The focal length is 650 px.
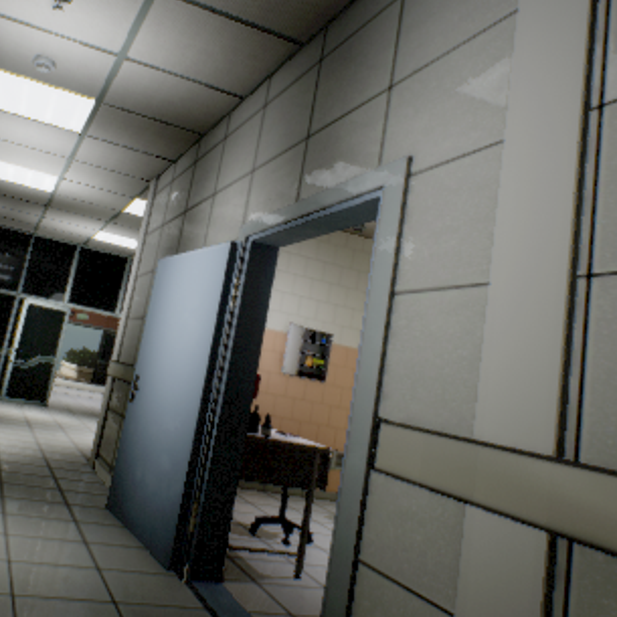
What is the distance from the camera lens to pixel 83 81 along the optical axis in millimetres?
4900

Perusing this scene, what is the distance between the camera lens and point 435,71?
104 inches

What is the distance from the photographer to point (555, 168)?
194 centimetres

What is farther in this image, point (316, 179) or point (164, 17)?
point (164, 17)

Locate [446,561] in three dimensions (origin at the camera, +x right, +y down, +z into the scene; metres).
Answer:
(0.39, 0.74, 2.09)

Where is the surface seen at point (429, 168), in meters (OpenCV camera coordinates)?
(0.45, -0.56, 2.54)

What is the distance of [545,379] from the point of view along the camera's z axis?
1843 millimetres

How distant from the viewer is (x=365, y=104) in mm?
3116

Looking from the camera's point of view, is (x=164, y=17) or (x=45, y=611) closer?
(x=45, y=611)

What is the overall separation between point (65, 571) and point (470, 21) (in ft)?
11.2

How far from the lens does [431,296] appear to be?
2.39 meters

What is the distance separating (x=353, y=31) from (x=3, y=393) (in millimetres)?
10588

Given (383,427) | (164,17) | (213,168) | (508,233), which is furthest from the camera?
(213,168)

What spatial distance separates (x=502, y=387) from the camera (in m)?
1.97

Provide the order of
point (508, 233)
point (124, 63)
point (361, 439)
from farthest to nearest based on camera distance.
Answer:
1. point (124, 63)
2. point (361, 439)
3. point (508, 233)

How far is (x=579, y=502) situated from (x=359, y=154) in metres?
1.88

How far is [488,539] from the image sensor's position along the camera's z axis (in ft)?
6.30

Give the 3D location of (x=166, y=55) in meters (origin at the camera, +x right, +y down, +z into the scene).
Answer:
(-1.00, -1.79, 4.29)

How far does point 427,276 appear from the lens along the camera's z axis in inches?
95.6

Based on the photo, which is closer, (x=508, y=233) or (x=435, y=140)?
(x=508, y=233)

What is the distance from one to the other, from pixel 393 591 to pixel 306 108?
8.50 feet

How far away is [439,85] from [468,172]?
19.0 inches

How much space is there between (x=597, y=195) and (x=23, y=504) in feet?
14.8
